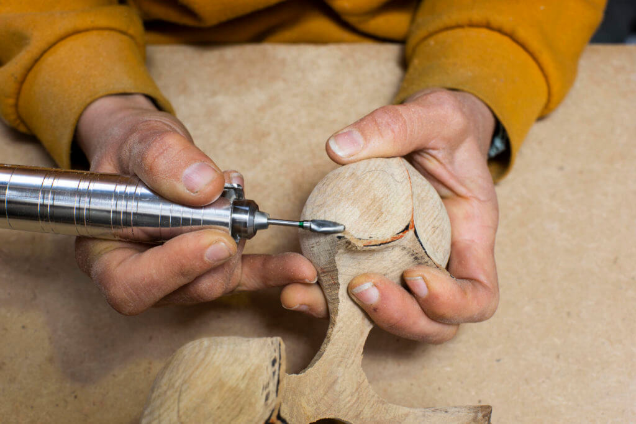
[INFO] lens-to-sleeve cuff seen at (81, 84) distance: 0.52 m
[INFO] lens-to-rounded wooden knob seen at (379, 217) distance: 0.41 m
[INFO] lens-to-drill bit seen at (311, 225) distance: 0.40 m
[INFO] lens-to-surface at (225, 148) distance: 0.55 m
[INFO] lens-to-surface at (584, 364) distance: 0.47 m
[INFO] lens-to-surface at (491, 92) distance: 0.53 m
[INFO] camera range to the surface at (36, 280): 0.50 m
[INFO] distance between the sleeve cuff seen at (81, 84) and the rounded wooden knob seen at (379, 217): 0.23 m
